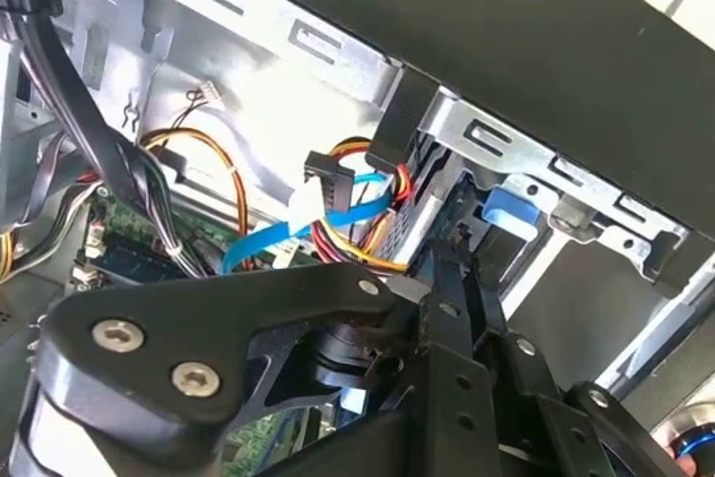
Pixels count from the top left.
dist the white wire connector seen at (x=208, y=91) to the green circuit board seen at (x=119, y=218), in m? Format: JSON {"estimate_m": 0.094}
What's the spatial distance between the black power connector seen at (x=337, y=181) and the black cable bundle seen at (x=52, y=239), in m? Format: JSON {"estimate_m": 0.243}
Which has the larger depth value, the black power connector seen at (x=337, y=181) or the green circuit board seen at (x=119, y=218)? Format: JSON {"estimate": "green circuit board"}
